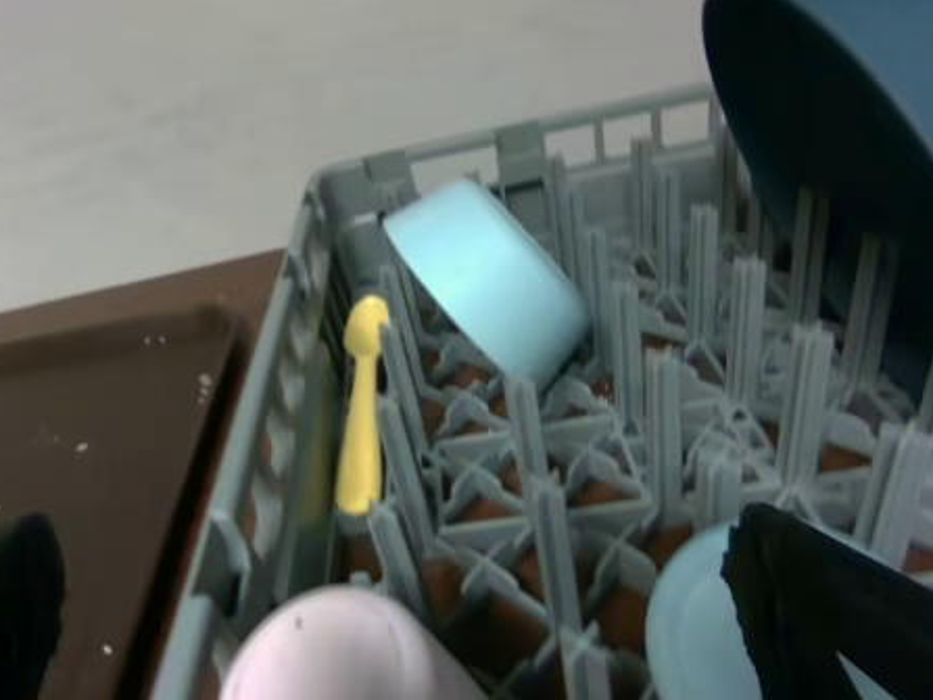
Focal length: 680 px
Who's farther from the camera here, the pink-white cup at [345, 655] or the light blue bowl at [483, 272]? the light blue bowl
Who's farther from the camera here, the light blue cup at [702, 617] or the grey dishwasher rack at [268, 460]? the grey dishwasher rack
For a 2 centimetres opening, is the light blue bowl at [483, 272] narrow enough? no
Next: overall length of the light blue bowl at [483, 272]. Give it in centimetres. 10.7 centimetres
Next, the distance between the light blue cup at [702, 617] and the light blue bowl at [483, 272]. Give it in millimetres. 179 millimetres
